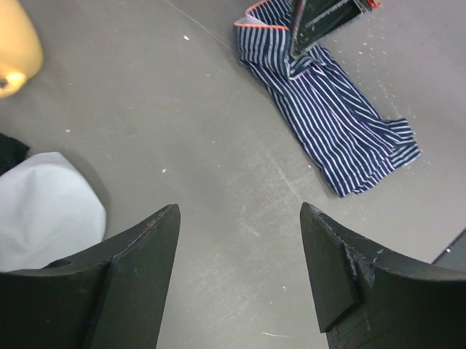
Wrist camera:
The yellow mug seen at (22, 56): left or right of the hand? left
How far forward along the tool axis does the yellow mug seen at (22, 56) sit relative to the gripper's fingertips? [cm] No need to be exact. about 16cm
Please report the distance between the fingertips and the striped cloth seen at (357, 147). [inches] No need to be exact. about 9in
